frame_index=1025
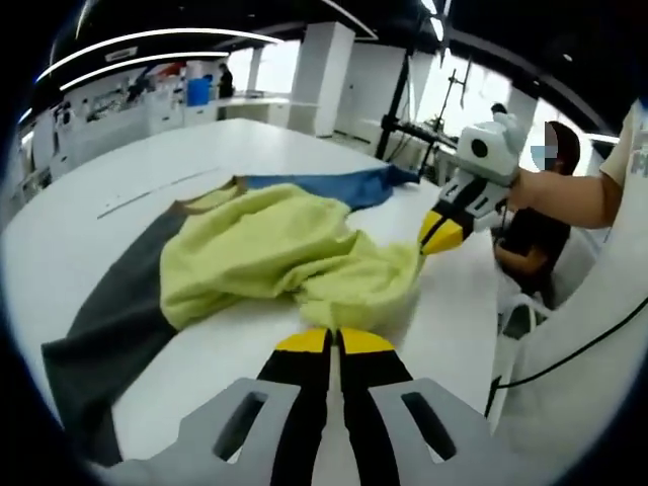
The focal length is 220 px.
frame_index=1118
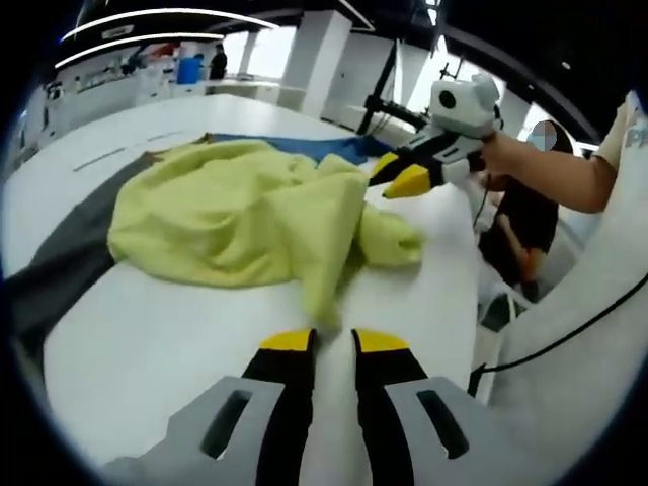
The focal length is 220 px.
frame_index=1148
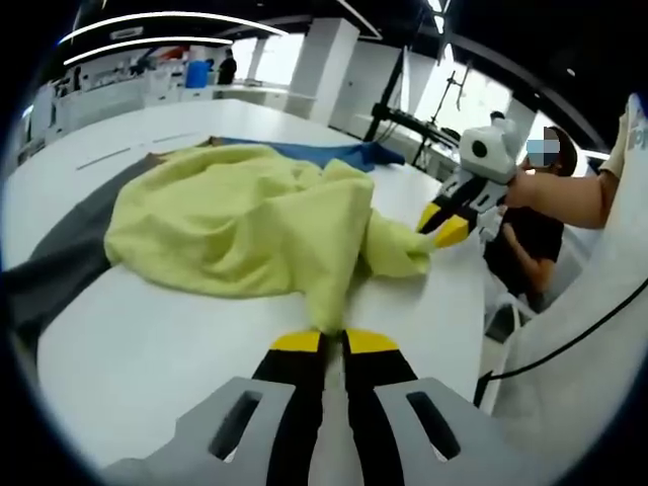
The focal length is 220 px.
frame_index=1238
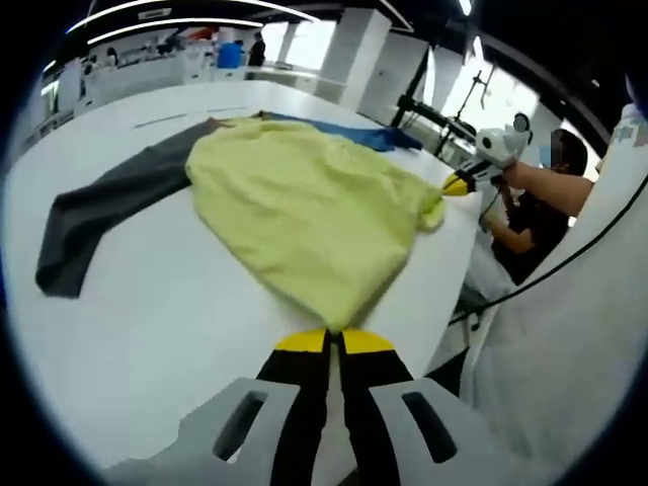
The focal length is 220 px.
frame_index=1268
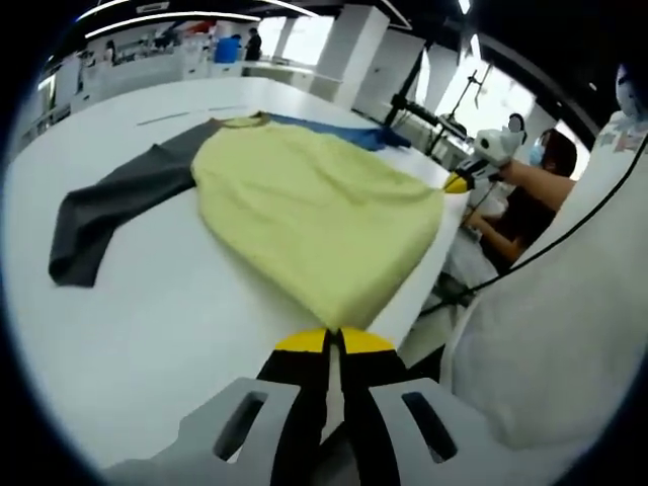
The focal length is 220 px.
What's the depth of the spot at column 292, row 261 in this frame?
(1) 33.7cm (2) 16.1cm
(2) 16.1cm
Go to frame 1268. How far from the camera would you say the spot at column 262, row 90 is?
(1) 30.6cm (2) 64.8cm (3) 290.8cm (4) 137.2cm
(2) 64.8cm
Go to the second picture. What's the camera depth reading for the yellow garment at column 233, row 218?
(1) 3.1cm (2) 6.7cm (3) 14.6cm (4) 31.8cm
(3) 14.6cm
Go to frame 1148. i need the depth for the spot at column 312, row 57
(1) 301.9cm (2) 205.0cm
(1) 301.9cm
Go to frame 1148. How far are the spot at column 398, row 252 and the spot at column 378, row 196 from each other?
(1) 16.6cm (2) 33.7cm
(1) 16.6cm
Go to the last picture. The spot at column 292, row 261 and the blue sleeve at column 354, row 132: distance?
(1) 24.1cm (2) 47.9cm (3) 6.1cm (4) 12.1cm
(2) 47.9cm
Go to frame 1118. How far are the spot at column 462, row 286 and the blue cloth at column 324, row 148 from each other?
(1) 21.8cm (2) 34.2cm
(2) 34.2cm
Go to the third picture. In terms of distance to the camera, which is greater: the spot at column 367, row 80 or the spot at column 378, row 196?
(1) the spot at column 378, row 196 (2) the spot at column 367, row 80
(2) the spot at column 367, row 80
